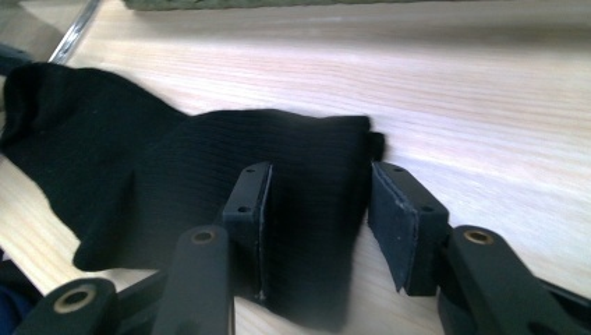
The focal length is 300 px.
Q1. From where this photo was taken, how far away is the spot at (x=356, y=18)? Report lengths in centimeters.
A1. Maybe 14.5 cm.

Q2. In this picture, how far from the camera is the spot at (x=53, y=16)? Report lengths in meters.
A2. 0.317 m from the camera.

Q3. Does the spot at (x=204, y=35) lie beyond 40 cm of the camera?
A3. No.

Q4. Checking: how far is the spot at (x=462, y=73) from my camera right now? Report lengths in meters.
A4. Looks like 0.115 m.

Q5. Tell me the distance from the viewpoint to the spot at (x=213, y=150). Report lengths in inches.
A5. 5.5 in from the camera.

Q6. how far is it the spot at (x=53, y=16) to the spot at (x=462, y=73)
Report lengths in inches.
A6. About 15.6 in, straight-line.

